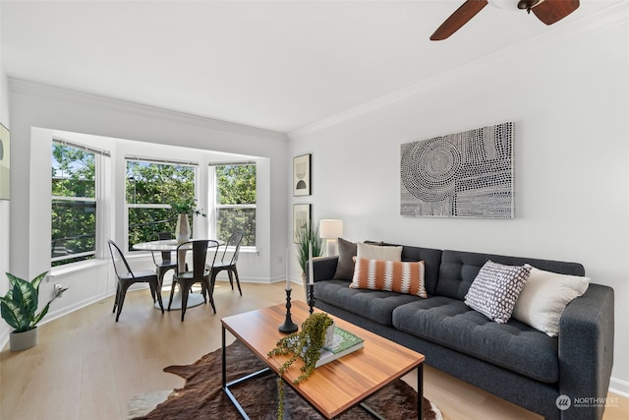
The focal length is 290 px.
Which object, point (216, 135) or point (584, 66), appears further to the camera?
point (216, 135)

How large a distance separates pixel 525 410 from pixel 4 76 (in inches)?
196

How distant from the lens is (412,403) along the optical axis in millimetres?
1841

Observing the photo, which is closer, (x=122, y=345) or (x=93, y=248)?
(x=122, y=345)

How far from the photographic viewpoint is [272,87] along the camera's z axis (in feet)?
10.3

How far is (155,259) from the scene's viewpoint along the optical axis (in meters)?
4.64

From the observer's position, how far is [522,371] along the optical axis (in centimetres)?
159

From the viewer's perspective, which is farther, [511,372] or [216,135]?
[216,135]

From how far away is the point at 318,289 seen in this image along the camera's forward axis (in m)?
2.99

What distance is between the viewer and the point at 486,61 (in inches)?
101

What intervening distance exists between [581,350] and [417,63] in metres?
2.40

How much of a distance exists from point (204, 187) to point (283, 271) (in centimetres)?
205

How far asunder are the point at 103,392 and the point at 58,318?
77.5 inches

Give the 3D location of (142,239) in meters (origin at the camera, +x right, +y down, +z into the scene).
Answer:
(-2.70, 0.46, 4.53)

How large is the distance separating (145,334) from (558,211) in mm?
3799

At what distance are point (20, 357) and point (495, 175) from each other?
429cm

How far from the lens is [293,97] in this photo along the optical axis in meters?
3.46

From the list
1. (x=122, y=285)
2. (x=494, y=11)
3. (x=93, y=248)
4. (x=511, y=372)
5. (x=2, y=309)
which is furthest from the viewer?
(x=93, y=248)

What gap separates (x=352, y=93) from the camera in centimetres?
336

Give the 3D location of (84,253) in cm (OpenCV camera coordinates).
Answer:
(-307, 58, 386)

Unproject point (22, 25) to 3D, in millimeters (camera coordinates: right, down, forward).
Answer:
(-2091, -1322, 2072)

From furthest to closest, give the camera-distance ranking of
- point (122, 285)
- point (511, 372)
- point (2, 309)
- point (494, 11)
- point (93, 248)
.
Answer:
point (93, 248)
point (122, 285)
point (2, 309)
point (494, 11)
point (511, 372)

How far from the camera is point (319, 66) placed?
270 centimetres
